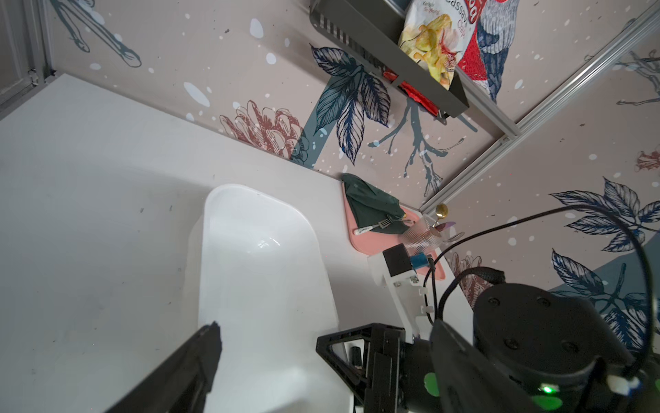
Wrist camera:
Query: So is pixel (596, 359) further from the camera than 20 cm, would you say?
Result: No.
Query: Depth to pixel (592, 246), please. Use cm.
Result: It's roughly 60.8 cm from the lens.
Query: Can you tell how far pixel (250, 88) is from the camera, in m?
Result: Somewhere near 0.584 m.
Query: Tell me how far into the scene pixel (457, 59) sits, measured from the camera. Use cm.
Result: I'd say 49.0 cm.
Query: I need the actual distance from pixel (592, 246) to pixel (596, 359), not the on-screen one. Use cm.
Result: It comes to 74.6 cm.
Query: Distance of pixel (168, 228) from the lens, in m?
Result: Pixel (168, 228) sits about 0.380 m away.
